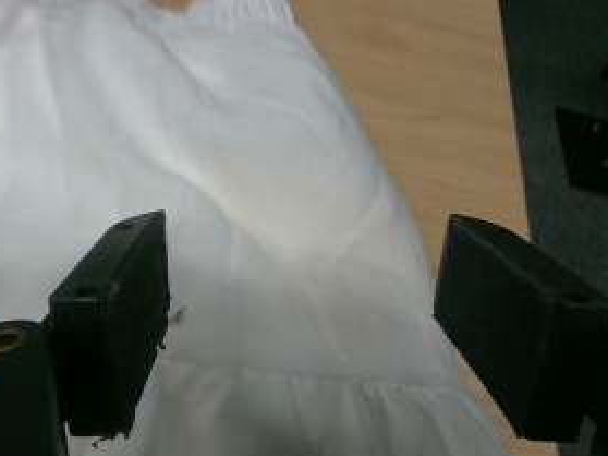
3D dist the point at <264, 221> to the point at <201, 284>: 4.0 centimeters
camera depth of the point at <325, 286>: 18.5 centimeters
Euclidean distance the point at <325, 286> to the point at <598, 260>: 115.0 centimeters
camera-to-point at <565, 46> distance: 169.0 centimeters
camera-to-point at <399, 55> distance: 29.4 centimeters
